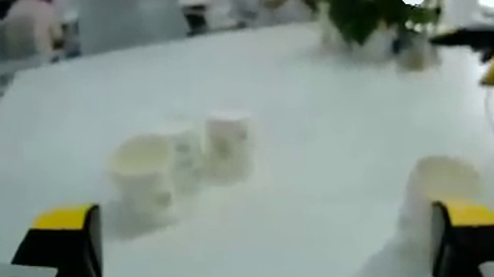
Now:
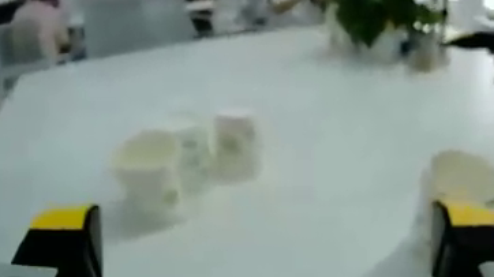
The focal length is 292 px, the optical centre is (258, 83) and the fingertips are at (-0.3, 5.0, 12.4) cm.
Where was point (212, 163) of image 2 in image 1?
[204, 163]
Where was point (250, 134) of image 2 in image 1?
[242, 137]
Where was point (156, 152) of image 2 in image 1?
[149, 156]
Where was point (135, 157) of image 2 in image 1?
[130, 161]
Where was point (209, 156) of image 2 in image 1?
[202, 157]
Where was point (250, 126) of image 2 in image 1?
[242, 129]
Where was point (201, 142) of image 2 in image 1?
[194, 146]
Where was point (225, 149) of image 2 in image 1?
[218, 151]
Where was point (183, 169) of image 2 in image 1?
[176, 172]
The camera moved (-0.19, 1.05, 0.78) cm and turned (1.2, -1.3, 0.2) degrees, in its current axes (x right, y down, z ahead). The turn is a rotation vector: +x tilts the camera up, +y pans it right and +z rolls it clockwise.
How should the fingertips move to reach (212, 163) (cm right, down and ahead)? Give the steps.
Match in image 1: (204, 163)
Lens distortion: small
With the camera's turn undone = (204, 163) rotated by (-1.2, 1.3, -0.2) degrees = (211, 169)
Parallax in y = 169 − 163 = 6 px, too small to triangulate
Depth by eye ≈ 34.5 cm
Right of the camera ≈ -5.7 cm
Down from the camera ≈ 9.8 cm
Offset = (right, down, depth) − fingertips = (-5.7, 9.8, 34.5) − (-0.3, 5.0, 12.4) = (-5.4, 4.8, 22.1) cm
Is that point where the fingertips would close? no
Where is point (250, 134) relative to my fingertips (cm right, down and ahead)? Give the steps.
Match in image 1: (242, 137)
Lens distortion: small
With the camera's turn undone = (242, 137) rotated by (-1.2, 1.3, -0.2) degrees = (249, 143)
Parallax in y = 143 − 134 = 9 px, too small to triangulate
Depth by eye ≈ 33.6 cm
Right of the camera = (x − centre x) × depth / focal length = (250 − 258) × 33.6 / 292 = -0.9 cm
Down from the camera = (y − centre y) × depth / focal length = (134 − 83) × 33.6 / 292 = 5.9 cm
Offset = (right, down, depth) − fingertips = (-0.9, 5.9, 33.6) − (-0.3, 5.0, 12.4) = (-0.6, 0.9, 21.2) cm
Is that point where the fingertips would close? no
